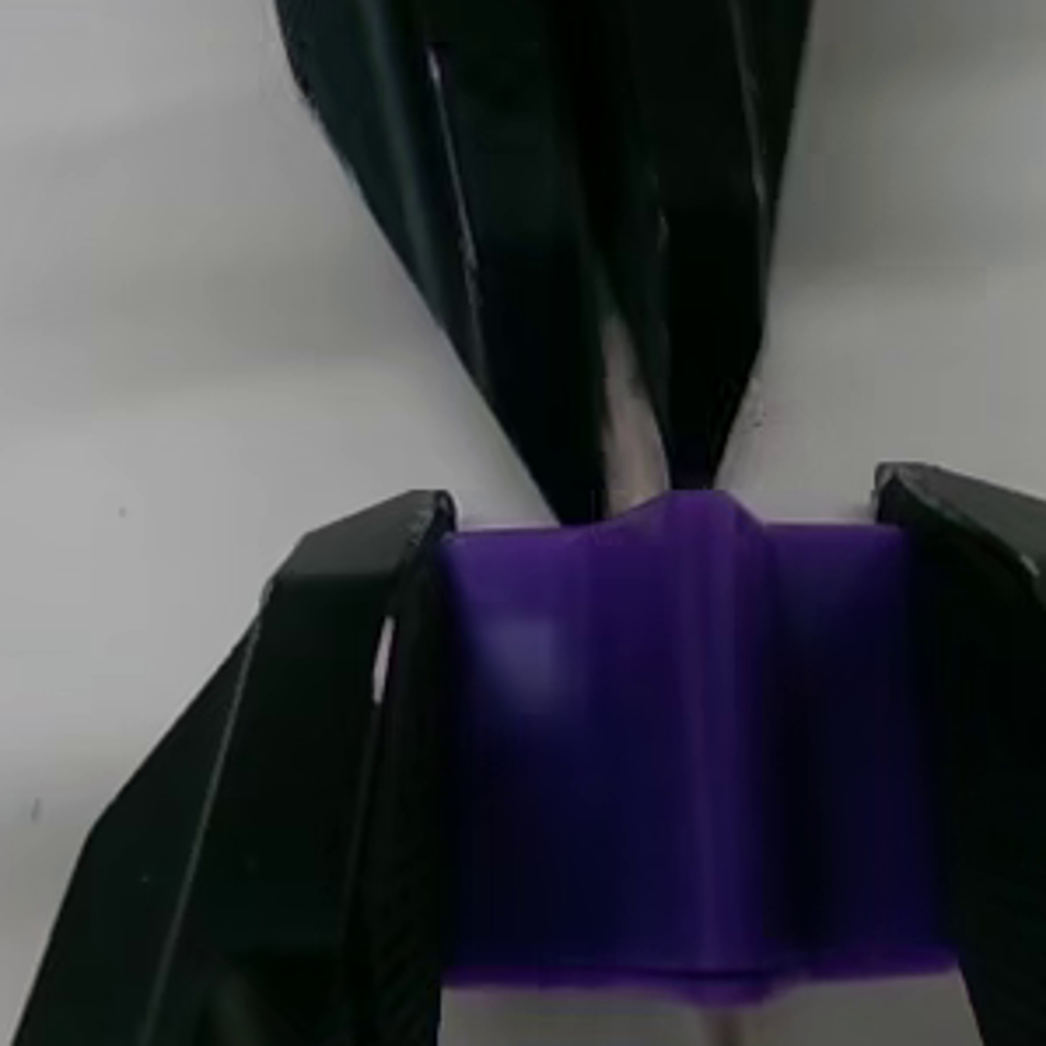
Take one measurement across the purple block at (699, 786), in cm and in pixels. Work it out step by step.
Real size ≈ 2.9 cm
Opposite edges: (699, 491), (699, 1002)
Size in the image = 1002 − 491 = 511 px
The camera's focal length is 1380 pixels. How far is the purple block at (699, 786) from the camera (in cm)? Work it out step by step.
Depth = focal length × real size ÷ size in the image = 1380 × 2.9 ÷ 511 = 7.8 cm
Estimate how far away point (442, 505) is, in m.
0.090
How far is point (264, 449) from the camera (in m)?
0.105
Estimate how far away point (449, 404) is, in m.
0.106
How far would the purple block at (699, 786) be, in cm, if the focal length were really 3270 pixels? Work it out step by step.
Depth = focal length × real size ÷ size in the image = 3270 × 2.9 ÷ 511 = 18.6 cm
